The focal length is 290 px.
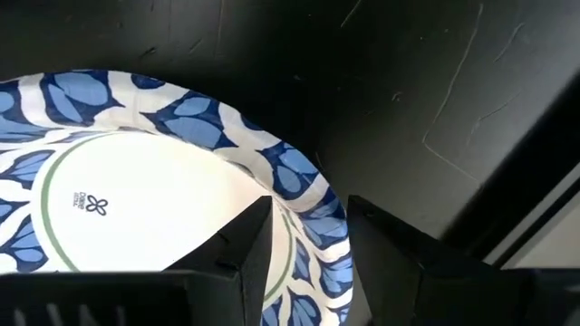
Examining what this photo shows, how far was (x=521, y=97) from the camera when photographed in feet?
0.43

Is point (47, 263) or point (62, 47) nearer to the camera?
point (62, 47)

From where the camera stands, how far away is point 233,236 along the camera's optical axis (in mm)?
72

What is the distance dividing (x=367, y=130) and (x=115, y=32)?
110 mm

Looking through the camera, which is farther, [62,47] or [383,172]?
[383,172]

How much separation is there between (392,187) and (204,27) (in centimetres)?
11.2

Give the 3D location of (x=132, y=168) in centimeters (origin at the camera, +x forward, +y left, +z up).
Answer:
(13.1, 7.0, -0.3)

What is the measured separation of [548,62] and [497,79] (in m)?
0.02

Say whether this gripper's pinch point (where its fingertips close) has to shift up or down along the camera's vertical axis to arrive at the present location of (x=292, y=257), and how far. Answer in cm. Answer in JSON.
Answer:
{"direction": "down", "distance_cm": 2.6}

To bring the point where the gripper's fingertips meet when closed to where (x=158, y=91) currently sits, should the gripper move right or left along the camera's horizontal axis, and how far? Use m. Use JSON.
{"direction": "left", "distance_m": 0.050}

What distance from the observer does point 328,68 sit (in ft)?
0.40

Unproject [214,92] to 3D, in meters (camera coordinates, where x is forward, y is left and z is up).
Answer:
(0.121, 0.031, 0.029)

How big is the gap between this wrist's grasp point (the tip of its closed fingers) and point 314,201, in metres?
0.007

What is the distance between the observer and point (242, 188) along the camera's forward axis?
0.445ft

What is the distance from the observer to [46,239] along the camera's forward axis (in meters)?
0.14

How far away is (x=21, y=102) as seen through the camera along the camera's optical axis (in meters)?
0.09

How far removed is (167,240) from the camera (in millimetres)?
150

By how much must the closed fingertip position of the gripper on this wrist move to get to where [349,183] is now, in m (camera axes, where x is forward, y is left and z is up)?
(0.035, -0.019, 0.009)

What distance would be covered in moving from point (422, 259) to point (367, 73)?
0.08 metres

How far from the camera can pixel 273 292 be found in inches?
6.06

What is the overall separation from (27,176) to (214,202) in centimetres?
7.9

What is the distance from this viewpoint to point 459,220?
15.8 centimetres

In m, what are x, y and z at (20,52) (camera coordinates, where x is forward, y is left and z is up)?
(0.110, 0.101, 0.042)
